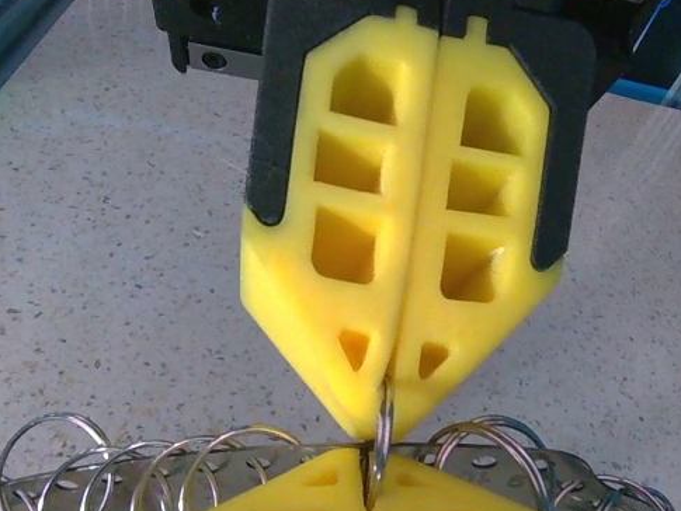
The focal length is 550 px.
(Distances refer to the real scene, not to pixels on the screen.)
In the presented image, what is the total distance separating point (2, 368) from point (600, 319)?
0.318 metres

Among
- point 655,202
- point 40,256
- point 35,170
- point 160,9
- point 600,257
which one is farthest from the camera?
point 655,202

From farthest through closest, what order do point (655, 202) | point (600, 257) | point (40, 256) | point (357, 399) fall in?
point (655, 202) → point (600, 257) → point (40, 256) → point (357, 399)

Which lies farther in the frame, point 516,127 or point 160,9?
point 160,9

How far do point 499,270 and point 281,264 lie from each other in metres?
0.034

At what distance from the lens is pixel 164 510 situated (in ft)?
0.546

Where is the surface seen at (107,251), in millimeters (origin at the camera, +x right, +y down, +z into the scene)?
(-119, -2, 284)

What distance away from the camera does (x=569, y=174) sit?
86 mm

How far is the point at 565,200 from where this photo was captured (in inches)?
3.38

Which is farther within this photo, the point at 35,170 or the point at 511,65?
the point at 35,170

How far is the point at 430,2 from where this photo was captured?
8.6cm

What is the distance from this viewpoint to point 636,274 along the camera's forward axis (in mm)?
377

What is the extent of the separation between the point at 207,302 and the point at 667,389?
260mm

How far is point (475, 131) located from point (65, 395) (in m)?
0.203

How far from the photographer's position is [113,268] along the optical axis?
276 mm

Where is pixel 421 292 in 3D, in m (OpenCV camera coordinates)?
(0.012, 0.006, 0.082)

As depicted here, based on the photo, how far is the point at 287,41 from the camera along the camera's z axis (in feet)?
0.265

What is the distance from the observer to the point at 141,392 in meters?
0.231

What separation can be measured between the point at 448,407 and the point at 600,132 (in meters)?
0.398

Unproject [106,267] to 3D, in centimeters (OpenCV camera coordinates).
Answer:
(-11.6, 0.6, 27.6)

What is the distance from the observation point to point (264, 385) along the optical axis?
247 mm

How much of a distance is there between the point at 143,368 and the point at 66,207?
115mm

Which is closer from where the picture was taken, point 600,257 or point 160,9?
point 160,9
